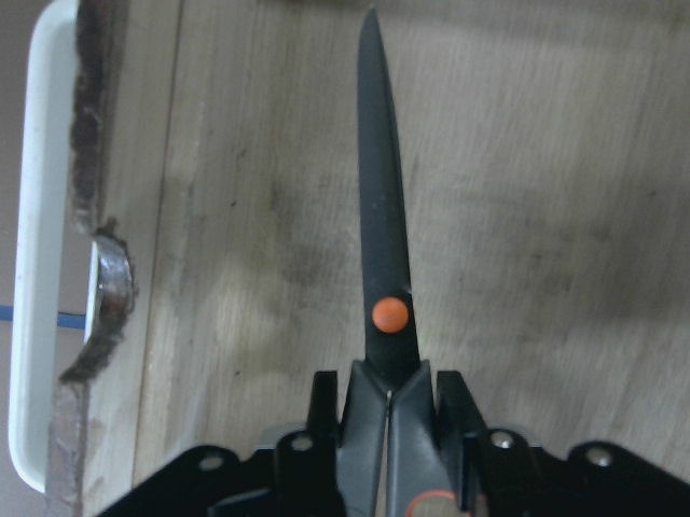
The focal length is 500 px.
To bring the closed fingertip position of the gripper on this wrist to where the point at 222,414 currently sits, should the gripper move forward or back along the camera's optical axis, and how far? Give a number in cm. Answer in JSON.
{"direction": "forward", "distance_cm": 2.8}

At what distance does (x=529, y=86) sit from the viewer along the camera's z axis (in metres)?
0.163

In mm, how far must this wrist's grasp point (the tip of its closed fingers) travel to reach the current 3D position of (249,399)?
57

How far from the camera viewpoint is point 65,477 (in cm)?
12.9

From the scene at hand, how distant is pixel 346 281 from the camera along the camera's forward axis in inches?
7.11

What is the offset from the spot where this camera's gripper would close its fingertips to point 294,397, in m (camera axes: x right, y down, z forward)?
(-0.033, -0.005, 0.028)

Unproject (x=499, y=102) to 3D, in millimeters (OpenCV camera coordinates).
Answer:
(49, -51, 164)

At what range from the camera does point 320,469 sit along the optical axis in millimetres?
103

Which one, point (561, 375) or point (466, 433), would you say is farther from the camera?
point (561, 375)

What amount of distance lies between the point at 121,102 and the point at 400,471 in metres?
0.122

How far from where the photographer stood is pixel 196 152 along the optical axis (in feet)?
0.470

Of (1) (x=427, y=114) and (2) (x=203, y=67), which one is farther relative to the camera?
(1) (x=427, y=114)

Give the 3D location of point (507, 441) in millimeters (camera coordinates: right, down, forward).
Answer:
(36, 42, 115)

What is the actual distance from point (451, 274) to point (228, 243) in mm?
80

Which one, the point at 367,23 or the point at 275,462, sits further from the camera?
the point at 367,23

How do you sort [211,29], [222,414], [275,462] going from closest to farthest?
[275,462] < [211,29] < [222,414]

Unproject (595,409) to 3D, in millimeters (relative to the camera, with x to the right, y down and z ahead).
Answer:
(89, 56, 181)

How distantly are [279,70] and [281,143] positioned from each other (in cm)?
2.4

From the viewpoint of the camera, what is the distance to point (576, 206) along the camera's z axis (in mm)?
169

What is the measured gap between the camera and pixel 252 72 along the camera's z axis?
0.551 ft

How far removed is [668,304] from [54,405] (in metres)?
0.193

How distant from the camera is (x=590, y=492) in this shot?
10.1 cm

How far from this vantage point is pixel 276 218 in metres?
0.176

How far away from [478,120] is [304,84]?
59mm

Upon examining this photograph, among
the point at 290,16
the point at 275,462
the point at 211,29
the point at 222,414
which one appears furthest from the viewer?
the point at 222,414

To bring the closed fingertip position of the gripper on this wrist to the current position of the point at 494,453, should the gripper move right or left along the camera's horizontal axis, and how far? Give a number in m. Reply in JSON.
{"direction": "right", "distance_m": 0.020}

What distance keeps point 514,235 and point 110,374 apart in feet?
0.435
